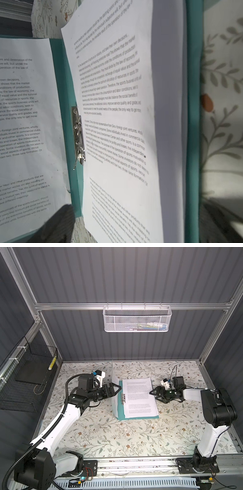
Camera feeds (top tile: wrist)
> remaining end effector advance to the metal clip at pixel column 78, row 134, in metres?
0.154
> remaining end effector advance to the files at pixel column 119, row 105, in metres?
0.069
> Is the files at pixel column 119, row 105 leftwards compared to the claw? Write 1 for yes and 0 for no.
1
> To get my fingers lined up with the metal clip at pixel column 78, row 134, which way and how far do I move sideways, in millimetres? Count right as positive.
-88
